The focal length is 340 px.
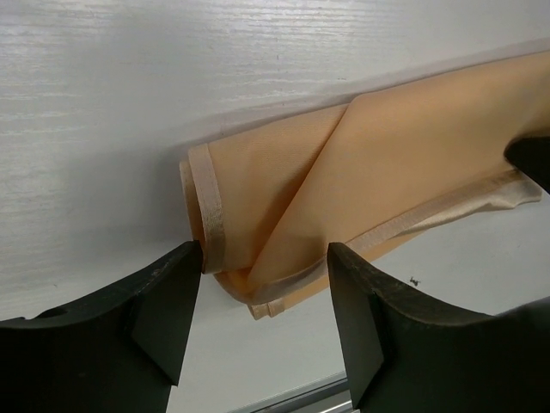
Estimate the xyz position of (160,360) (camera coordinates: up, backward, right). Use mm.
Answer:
(-45, -100, -35)

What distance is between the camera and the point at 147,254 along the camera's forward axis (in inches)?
6.38

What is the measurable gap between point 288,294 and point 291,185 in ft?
0.20

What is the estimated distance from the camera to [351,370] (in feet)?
0.36

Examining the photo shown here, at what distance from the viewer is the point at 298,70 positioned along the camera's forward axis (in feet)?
0.51

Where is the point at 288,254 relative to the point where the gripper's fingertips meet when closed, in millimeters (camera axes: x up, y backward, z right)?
(-4, -10, 11)

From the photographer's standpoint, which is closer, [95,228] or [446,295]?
[95,228]

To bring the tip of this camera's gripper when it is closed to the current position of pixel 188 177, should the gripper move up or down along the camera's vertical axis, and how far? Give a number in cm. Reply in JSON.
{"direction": "up", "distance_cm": 3.0}

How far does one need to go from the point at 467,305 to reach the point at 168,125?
0.959ft

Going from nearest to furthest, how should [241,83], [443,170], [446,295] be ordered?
[241,83] → [443,170] → [446,295]

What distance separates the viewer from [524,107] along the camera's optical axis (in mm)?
198

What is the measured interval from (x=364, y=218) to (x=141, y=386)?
127mm

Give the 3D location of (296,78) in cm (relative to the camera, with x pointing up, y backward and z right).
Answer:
(6.2, -15.6, 0.9)

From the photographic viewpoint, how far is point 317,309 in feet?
0.73

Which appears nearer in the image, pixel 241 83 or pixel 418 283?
pixel 241 83

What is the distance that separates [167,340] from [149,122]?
8.7cm

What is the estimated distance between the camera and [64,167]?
0.13 meters

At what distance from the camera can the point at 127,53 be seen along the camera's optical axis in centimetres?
12.7

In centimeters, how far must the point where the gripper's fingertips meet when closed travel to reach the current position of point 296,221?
1.9

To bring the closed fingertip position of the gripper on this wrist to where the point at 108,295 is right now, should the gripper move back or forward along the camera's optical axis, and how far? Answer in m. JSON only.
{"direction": "back", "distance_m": 0.062}

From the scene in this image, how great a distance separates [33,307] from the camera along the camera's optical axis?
0.494 ft

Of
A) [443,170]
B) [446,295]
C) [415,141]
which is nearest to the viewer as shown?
[415,141]

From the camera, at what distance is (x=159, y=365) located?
9.9cm

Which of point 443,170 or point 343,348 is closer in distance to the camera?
point 343,348

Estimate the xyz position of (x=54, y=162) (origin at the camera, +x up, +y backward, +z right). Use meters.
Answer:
(0.019, -0.132, -0.088)

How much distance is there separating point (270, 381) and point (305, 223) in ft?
0.44

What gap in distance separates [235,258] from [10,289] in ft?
0.32
